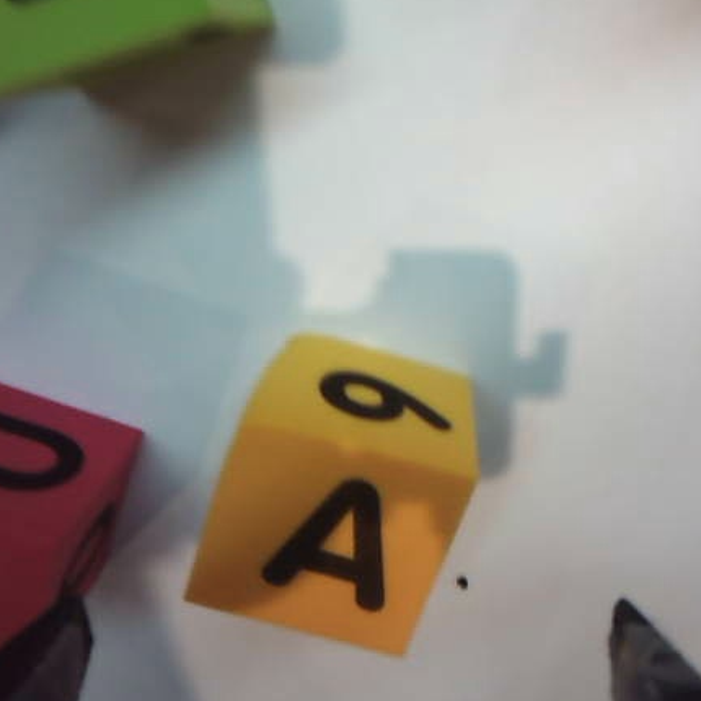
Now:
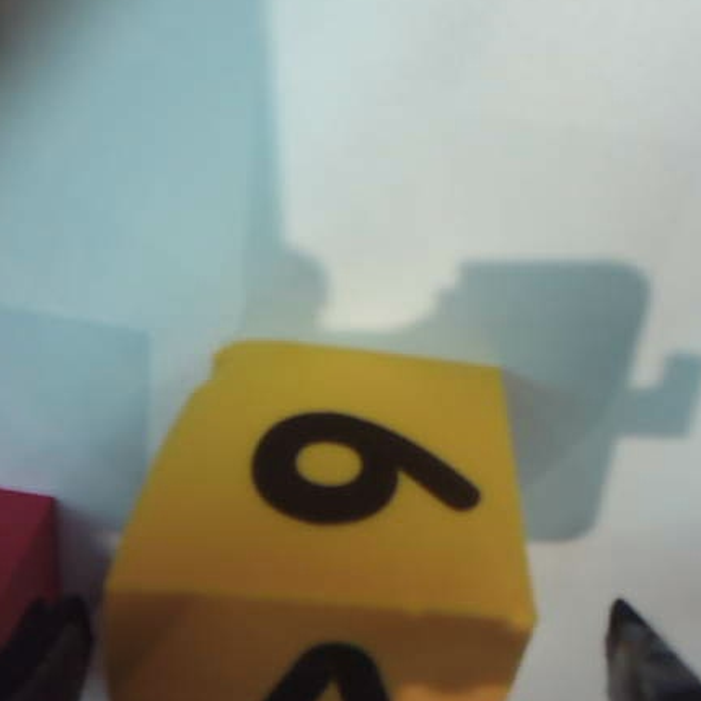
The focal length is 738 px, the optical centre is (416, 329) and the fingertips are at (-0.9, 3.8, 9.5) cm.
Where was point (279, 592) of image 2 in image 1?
[336, 442]
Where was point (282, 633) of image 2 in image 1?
[332, 470]
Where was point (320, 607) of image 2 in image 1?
[356, 454]
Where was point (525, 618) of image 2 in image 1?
[471, 473]
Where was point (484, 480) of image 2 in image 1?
[453, 420]
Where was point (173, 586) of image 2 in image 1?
[280, 424]
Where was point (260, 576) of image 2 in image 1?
[326, 432]
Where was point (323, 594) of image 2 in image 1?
[360, 448]
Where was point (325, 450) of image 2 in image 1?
[360, 388]
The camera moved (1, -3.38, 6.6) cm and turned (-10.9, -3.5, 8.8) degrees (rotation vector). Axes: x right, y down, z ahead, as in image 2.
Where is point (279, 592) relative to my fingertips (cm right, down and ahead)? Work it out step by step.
Match in image 1: (336, 442)
Lens distortion: small
Without the rotation = (336, 442) rotated by (10.9, 3.5, -8.8) degrees = (389, 308)
Shift in y = 308 - 592 = -284 px
Pixels from centre = 308 - 329 = -21 px
Depth = (focal length · move down - pixels from centre · move ahead) / shift = (738 · (-3.38) - (-21) · 6.6) / (-284) = (-2494.44 - (-138.6)) / (-284) = -2355.84 / (-284) = 8.3 cm
Right of the camera = (x - centre x) · depth / focal length = (279 - 416) · 8.3 / 738 = -1.5 cm
Down from the camera = (y - centre y) · depth / focal length = (592 - 329) · 8.3 / 738 = 3.0 cm
From the fingertips = (right, down, depth) - fingertips = (-1.5, 3.0, 8.3) - (-0.9, 3.8, 9.5) = (-0.6, -0.8, -1.2) cm
Between the fingers? maybe
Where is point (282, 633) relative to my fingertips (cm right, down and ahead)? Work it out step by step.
Match in image 1: (332, 470)
Lens distortion: small
Without the rotation = (332, 470) rotated by (10.9, 3.5, -8.8) degrees = (390, 336)
Shift in y = 336 - 633 = -297 px
Pixels from centre = 336 - 329 = 7 px
Depth = (focal length · move down - pixels from centre · move ahead) / shift = (738 · (-3.38) - 7 · 6.6) / (-297) = (-2494.44 - 46.2) / (-297) = -2540.64 / (-297) = 8.6 cm
Right of the camera = (x - centre x) · depth / focal length = (282 - 416) · 8.6 / 738 = -1.6 cm
Down from the camera = (y - centre y) · depth / focal length = (633 - 329) · 8.6 / 738 = 3.5 cm
From the fingertips = (right, down, depth) - fingertips = (-1.6, 3.5, 8.6) - (-0.9, 3.8, 9.5) = (-0.7, -0.3, -0.9) cm
Between the fingers? yes
